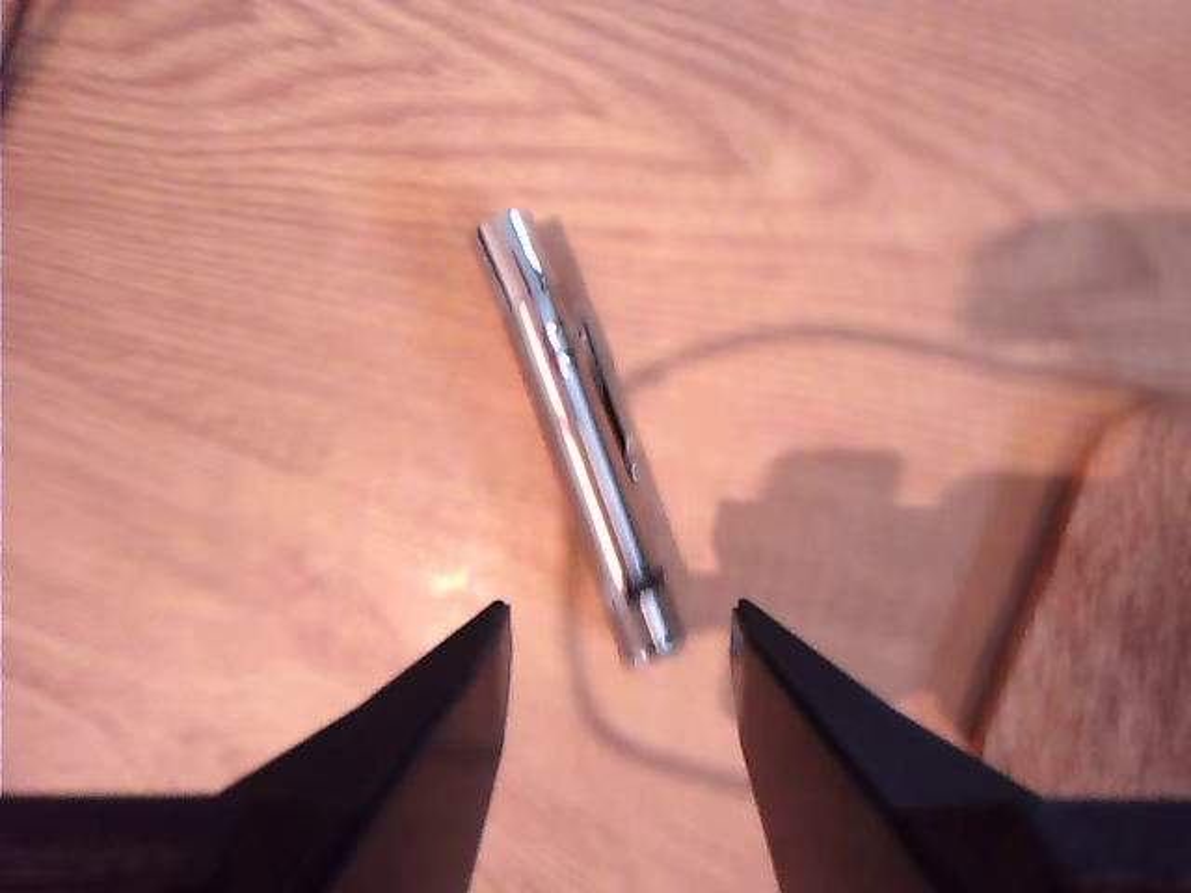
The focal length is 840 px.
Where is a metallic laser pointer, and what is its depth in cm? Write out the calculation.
Position in the image: (555, 333)
Opposite edges: (512, 211), (669, 654)
Size in the image = √((669 − 512)² + (654 − 211)²) = 470 px
True size ≈ 11.3 cm
Distance = focal length × true size ÷ size in the image = 840 × 11.3 ÷ 470 = 20.2 cm
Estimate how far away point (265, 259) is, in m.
0.232
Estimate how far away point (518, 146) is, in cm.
22.1
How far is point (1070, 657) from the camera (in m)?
0.190
